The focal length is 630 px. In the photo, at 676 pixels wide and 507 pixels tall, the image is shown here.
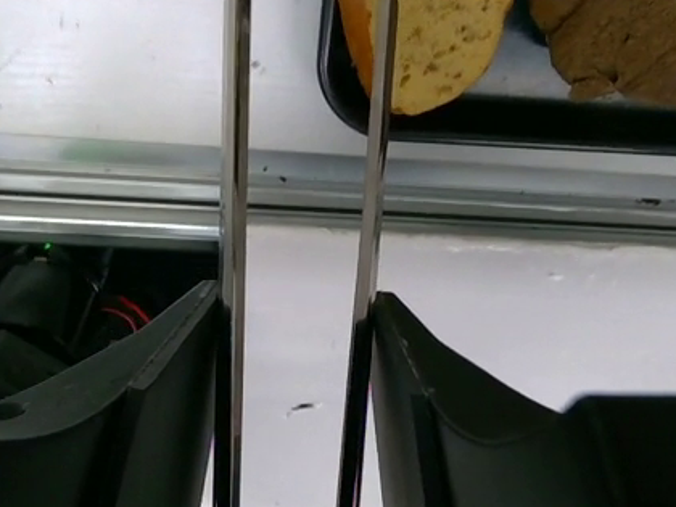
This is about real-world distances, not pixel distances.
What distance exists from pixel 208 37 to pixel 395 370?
238 millimetres

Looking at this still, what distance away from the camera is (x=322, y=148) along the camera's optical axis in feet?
1.076

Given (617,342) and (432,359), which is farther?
(617,342)

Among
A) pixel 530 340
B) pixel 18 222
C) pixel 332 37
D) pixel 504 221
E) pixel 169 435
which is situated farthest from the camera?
pixel 530 340

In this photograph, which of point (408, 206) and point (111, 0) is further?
point (408, 206)

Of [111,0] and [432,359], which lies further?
[111,0]

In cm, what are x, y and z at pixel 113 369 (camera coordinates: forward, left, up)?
(9.2, 3.3, -1.7)

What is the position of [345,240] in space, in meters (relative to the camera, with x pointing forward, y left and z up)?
(0.356, -0.004, 0.007)

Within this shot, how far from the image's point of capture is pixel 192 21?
0.930 feet

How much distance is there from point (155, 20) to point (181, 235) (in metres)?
0.116

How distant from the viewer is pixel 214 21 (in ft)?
0.933

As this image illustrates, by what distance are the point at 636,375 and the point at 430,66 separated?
286 millimetres

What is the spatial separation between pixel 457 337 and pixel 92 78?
26.2 cm

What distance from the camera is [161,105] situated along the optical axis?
0.306m

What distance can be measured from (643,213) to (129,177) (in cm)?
29.5

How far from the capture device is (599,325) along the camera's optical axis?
1.343 feet

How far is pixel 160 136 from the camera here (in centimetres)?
31.6

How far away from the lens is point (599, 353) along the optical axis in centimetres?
42.5

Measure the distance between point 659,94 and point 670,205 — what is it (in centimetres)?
13.7

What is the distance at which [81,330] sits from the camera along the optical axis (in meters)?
0.320

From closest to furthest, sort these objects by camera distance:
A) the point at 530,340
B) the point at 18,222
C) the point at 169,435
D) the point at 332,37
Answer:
1. the point at 169,435
2. the point at 332,37
3. the point at 18,222
4. the point at 530,340

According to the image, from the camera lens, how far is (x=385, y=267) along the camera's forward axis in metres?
0.369

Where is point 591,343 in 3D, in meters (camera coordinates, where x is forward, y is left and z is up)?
(0.419, -0.165, -0.059)
